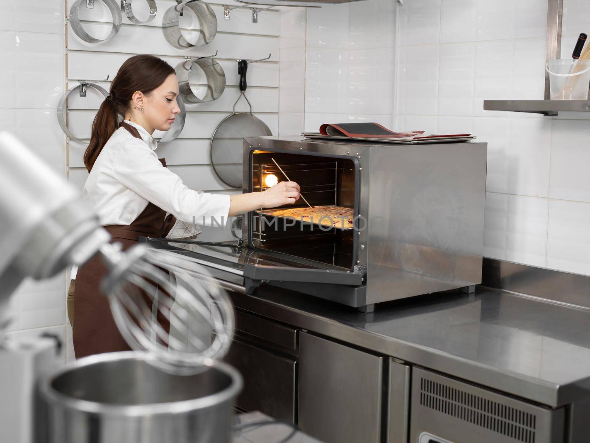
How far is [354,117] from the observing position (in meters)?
2.73

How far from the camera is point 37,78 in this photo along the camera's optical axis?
2250mm

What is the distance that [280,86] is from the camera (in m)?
2.79

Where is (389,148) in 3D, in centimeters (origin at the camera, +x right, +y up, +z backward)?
(25, 20, -174)

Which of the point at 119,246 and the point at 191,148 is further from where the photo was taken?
the point at 191,148

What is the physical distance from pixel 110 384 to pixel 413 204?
1227mm

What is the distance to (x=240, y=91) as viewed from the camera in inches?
106

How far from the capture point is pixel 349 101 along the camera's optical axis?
274 cm

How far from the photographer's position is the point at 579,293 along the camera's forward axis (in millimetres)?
1959

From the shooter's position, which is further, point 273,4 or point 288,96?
point 288,96

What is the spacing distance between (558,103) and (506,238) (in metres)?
0.57

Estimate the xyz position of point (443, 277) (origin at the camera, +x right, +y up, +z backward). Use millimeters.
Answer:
(446, -169, -1939)

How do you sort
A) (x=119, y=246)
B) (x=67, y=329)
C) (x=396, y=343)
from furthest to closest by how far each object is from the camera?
(x=67, y=329) → (x=396, y=343) → (x=119, y=246)

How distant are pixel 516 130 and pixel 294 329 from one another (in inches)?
39.1

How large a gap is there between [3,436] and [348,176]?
173cm

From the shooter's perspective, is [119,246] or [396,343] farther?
[396,343]

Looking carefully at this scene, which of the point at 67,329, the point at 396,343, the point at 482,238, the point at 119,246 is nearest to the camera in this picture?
the point at 119,246

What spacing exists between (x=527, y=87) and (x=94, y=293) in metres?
1.53

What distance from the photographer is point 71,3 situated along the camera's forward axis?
89.3 inches

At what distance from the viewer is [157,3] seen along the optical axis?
244cm

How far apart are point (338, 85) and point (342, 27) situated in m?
0.24

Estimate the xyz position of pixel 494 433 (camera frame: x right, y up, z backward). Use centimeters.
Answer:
(44, -47, -145)

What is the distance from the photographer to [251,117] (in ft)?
8.91
